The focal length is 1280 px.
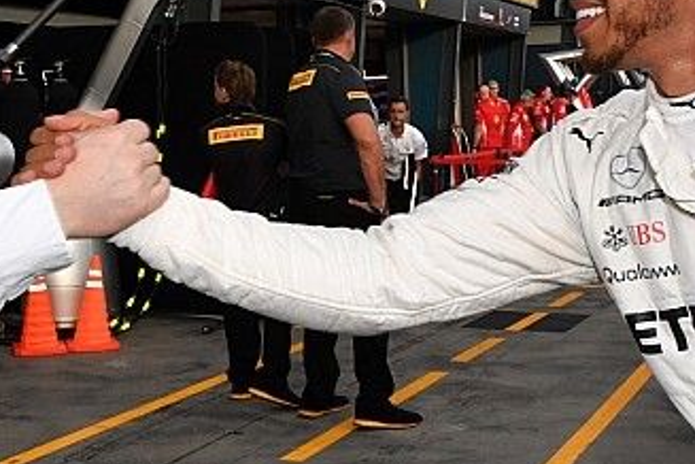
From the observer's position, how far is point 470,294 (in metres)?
2.31

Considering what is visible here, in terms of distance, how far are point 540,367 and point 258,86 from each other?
304cm

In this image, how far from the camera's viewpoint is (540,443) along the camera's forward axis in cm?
694

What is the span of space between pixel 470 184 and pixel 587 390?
20.2ft

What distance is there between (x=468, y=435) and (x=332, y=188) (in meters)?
1.66

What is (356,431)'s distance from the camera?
23.4 ft

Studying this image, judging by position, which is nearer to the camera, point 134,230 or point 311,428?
point 134,230

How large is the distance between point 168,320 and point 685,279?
8.86 m

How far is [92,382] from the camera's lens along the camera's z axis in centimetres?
816

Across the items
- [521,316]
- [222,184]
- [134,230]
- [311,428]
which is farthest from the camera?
[521,316]

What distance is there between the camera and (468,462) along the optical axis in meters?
6.53

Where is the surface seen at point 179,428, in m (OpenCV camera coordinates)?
(-0.93, 1.08, 7.05)

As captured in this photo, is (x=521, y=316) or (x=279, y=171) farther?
(x=521, y=316)

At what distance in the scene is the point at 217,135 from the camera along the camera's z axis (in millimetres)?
8474

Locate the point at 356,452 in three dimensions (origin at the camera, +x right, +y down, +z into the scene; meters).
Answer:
(0.05, 1.15, 6.69)

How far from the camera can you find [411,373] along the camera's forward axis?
8812mm

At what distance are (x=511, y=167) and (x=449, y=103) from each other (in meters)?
20.8

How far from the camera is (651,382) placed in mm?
8643

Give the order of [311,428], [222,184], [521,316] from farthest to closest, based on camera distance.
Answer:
[521,316]
[222,184]
[311,428]

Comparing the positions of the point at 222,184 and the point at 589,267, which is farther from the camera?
the point at 222,184

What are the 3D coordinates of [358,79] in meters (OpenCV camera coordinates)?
(0.06, -0.91, 7.67)

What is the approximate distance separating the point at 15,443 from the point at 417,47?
17370 mm

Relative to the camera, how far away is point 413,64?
23093 mm
